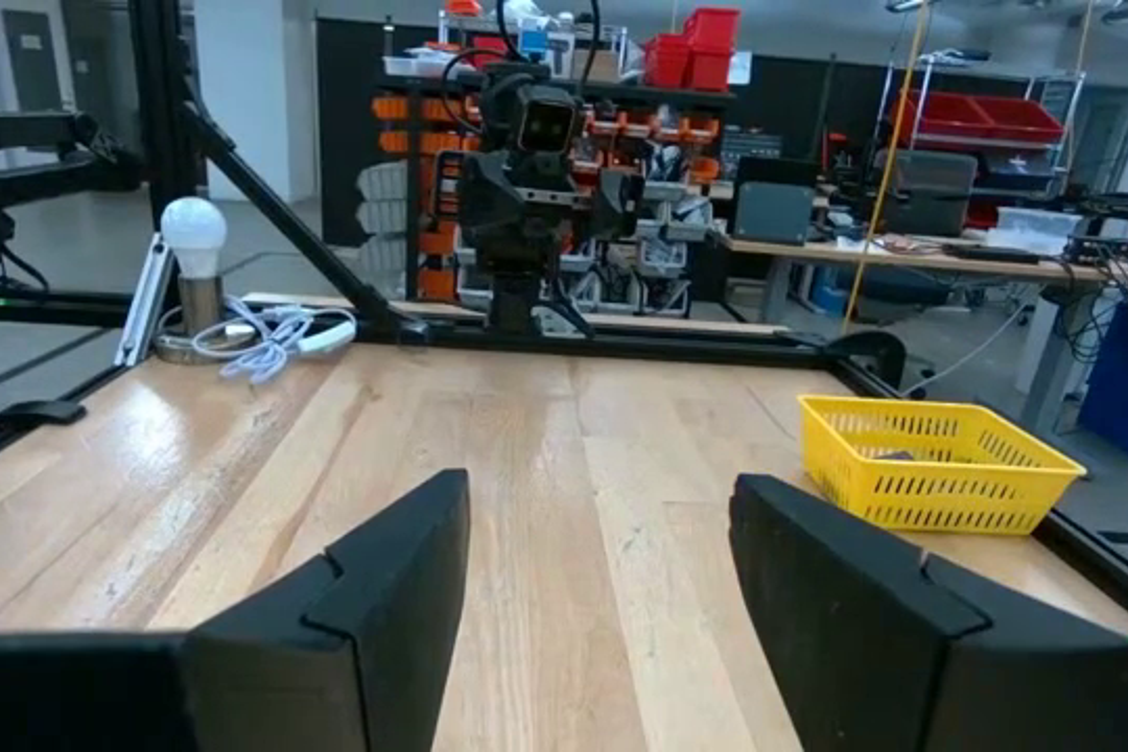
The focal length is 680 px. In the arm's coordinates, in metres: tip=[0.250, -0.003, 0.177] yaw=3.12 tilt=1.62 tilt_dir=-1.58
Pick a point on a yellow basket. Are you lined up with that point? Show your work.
Yellow basket: pixel (980, 479)
Going straight down, the gripper lands: below the image
Offset right in the image ~ 0.283 m
Offset up in the image ~ 0.289 m
Image right, in the arm's axes = (cos(yaw), sin(yaw)) = (cos(3.12), sin(3.12)) = (-1.000, 0.022)
Image up, in the arm's axes = (-sin(yaw), cos(yaw)) = (-0.022, -1.000)
Move = offset right * image right + offset up * image up = 0.283 * (-1.000, 0.022) + 0.289 * (-0.022, -1.000) = (-0.289, -0.283) m
Goal = tip + move = (0.250, -0.003) + (-0.289, -0.283) = (-0.039, -0.286) m
Length of the move = sqrt((-0.289)**2 + (-0.283)**2) = 0.404 m
Lined up (within 0.02 m)? 0.404 >= 0.02, so no
